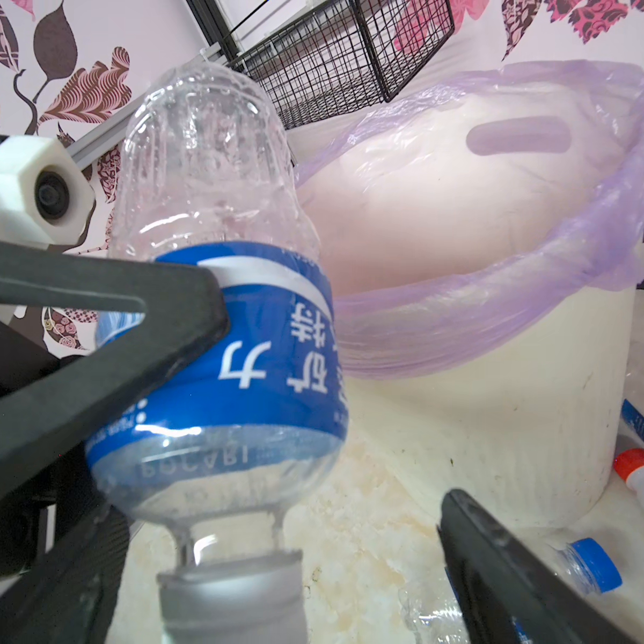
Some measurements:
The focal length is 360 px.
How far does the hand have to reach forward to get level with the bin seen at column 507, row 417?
10.0 centimeters

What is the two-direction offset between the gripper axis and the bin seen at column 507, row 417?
right: 13.6 centimeters, down: 6.5 centimeters

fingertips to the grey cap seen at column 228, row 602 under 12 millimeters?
no

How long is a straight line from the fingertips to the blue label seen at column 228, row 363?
4.7 centimeters

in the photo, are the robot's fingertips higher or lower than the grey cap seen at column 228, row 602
higher

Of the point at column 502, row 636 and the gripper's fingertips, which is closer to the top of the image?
the gripper's fingertips

